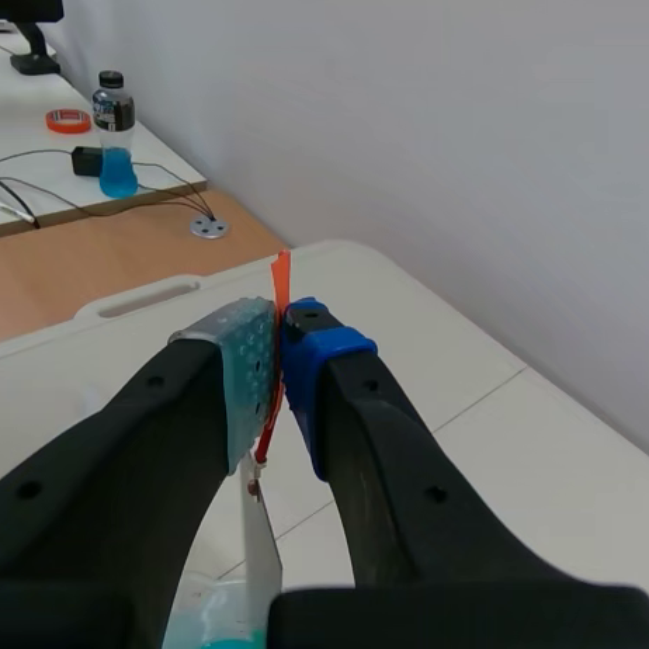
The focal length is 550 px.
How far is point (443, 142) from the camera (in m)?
0.710
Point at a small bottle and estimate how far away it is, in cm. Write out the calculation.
Pixel: (114, 104)
Edges: (110, 70), (122, 197)
Apparent size = sqrt((122 - 110)**2 + (197 - 70)**2) = 128 px
Physical size ~ 22.7 cm
Depth = focal length * physical size / apparent size = 550 * 22.7 / 128 = 97.5 cm
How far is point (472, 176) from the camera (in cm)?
69.7
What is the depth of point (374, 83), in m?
0.758
